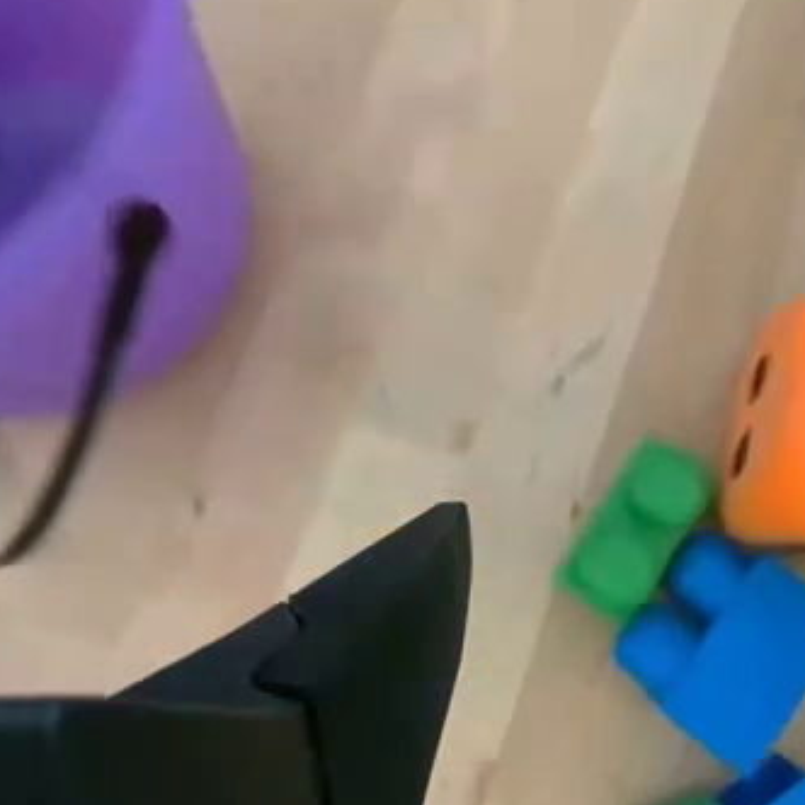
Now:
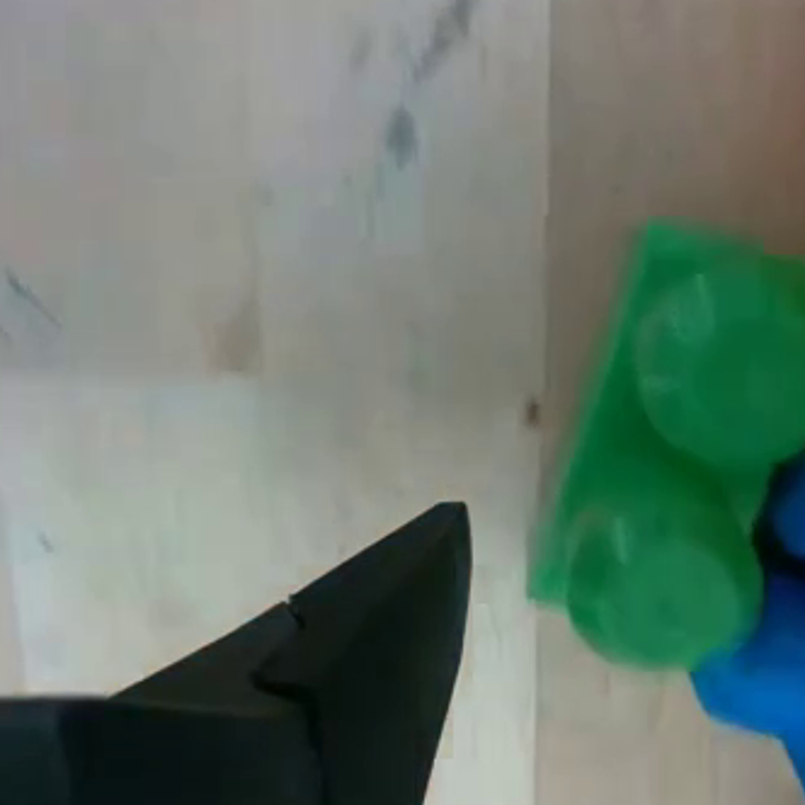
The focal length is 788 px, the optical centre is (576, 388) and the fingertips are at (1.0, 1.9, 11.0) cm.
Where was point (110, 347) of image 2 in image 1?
[409, 427]
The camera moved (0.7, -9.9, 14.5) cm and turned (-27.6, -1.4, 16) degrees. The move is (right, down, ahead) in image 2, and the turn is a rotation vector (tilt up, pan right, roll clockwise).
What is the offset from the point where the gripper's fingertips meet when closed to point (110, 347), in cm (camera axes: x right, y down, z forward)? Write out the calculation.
Same point in image 1: (409, 427)
Lens distortion: small
With the camera's turn undone = (409, 427) rotated by (27.6, 1.4, -16) degrees = (378, 79)
Parallax in x = 378 - 110 = 268 px
Pixels from centre = 378 - 576 = -198 px
Depth = (focal length · move right - pixels from centre · move ahead) / parallax = (788 · 0.7 - (-198) · 14.5) / 268 = (551.6 - (-2871)) / 268 = 3422.6 / 268 = 12.8 cm
Right of the camera = (x - centre x) · depth / focal length = (110 - 576) · 12.8 / 788 = -7.6 cm
Down from the camera = (y - centre y) · depth / focal length = (347 - 388) · 12.8 / 788 = -0.7 cm
From the fingertips = (right, down, depth) - fingertips = (-7.6, -0.7, 12.8) - (1.0, 1.9, 11.0) = (-8.6, -2.6, 1.8) cm
Would closing now pinch that exact spot? no
